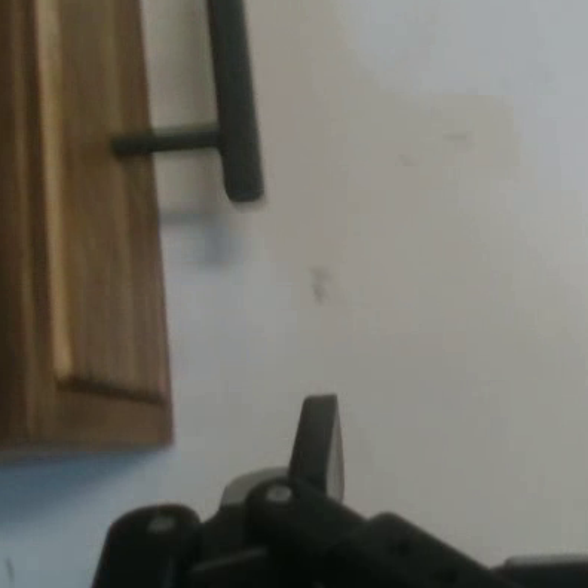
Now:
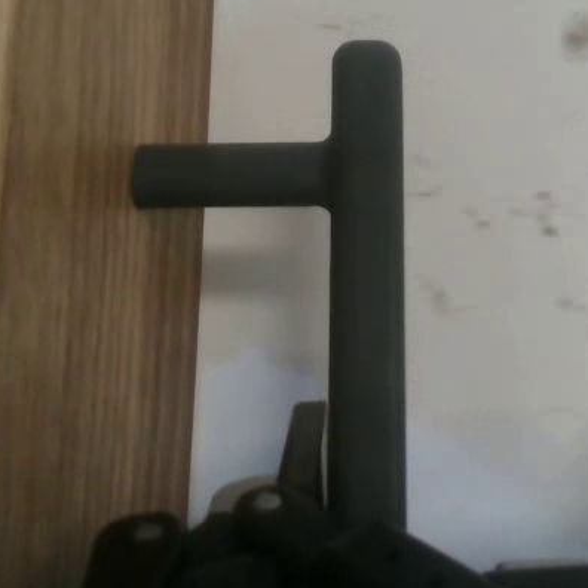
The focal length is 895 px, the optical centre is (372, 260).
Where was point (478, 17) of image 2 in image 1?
out of view
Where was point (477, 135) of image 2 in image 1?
out of view
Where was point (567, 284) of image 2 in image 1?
out of view
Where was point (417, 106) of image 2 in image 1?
out of view
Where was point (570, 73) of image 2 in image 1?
out of view
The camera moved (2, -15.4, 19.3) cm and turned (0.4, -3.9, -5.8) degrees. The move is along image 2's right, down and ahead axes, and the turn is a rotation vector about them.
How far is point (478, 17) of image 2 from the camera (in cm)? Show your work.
Match in image 1: out of view, so can't triangulate
Estimated depth ≈ 26.0 cm
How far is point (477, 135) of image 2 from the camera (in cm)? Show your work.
Match in image 1: out of view, so can't triangulate
Estimated depth ≈ 25.1 cm
